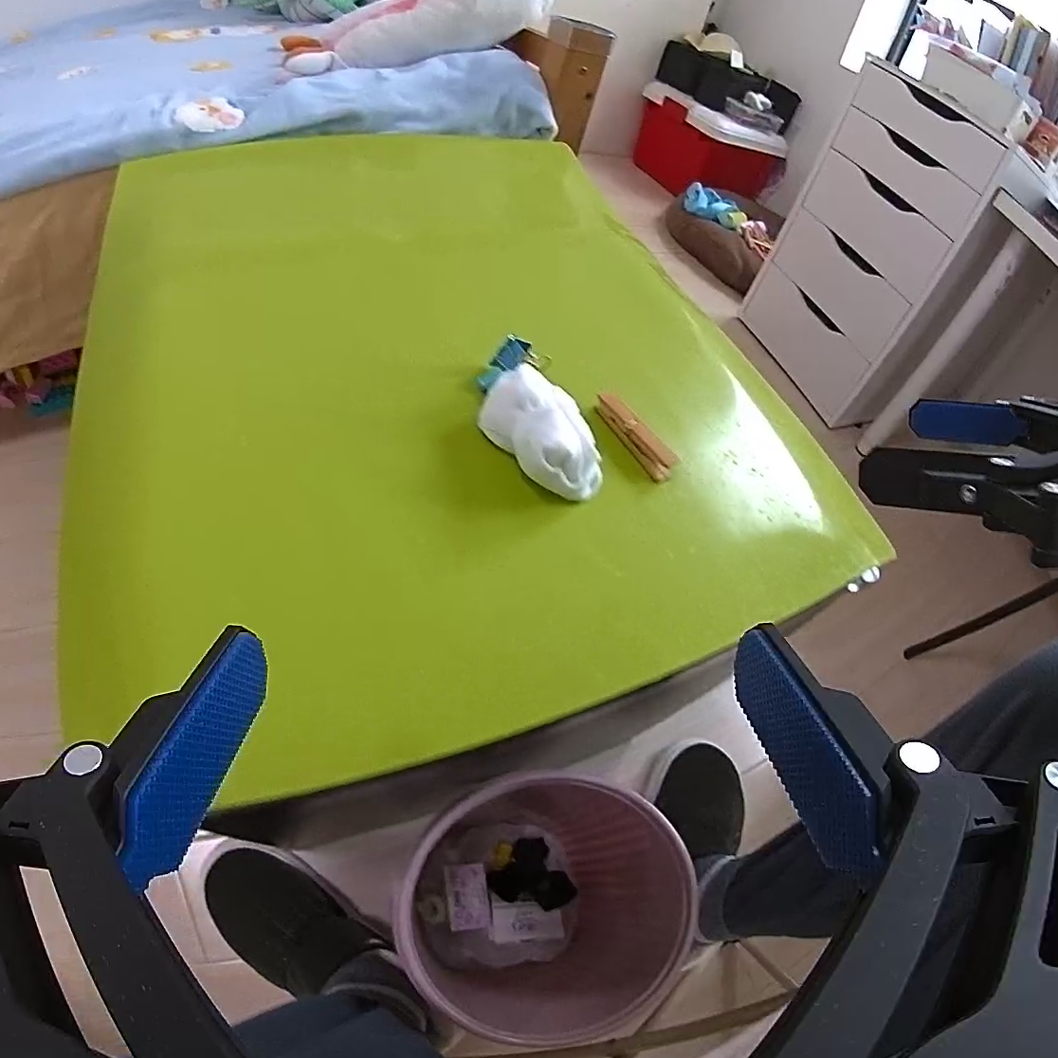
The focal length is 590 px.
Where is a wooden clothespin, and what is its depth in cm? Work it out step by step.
Pixel: (638, 438)
Edges: (597, 399), (669, 472)
Apparent size = √((669 - 597)² + (472 - 399)²) = 103 px
Real size ≈ 5.8 cm
Distance = focal length × real size / apparent size = 590 × 5.8 / 103 = 33.2 cm
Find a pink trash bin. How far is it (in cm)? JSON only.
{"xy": [628, 862], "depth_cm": 39.0}
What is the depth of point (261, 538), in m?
0.240
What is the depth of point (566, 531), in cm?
27.8
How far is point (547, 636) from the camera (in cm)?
24.2
